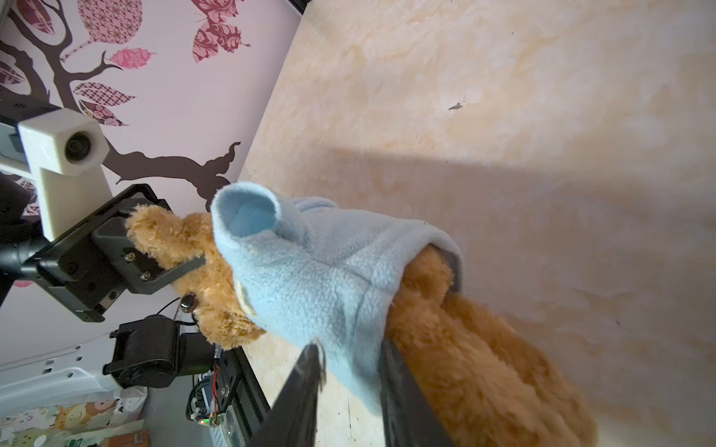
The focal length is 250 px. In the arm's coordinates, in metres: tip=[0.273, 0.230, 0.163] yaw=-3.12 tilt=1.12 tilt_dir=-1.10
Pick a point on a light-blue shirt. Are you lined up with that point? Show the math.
Light-blue shirt: at (319, 259)
Spot straight below the gripper: (344, 355)
Gap right in the picture ≈ -0.001 m
Gap up in the picture ≈ 0.032 m
Picture right, in the arm's axes = (cos(yaw), sin(yaw)) = (cos(-3.12), sin(-3.12)) = (-1.000, -0.022)
Picture up, in the arm's axes = (-sin(yaw), cos(yaw)) = (0.022, -1.000)
Move = gap right × picture right + gap up × picture up = -0.001 × (-1.000, -0.022) + 0.032 × (0.022, -1.000) = (0.002, -0.032) m
Goal = tip + move = (0.273, 0.230) + (0.002, -0.032) = (0.275, 0.198) m
Length of the move = √(0.002² + (-0.032)²) = 0.032 m
Lined up (within 0.02 m)? 0.032 ≥ 0.02, so no
